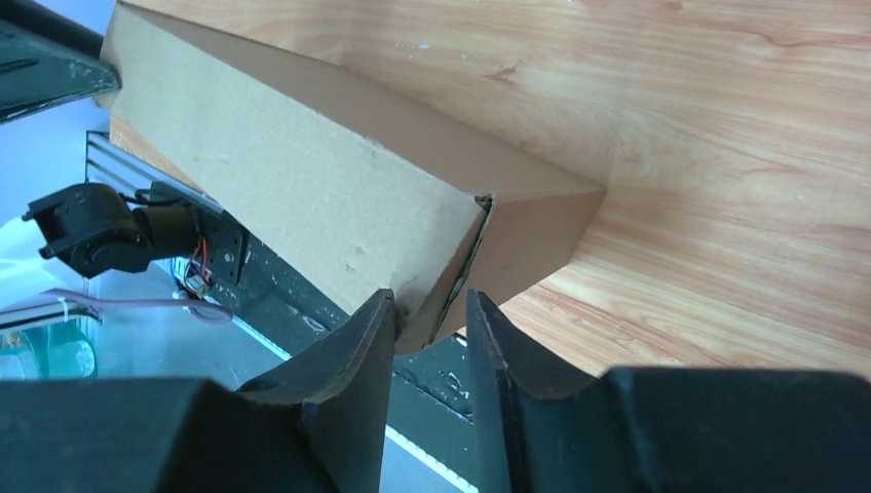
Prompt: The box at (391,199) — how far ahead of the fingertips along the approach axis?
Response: Approximately 27mm

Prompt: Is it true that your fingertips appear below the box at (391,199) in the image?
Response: Yes

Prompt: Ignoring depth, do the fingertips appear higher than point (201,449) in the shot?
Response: Yes

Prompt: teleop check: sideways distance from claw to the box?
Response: 8mm left

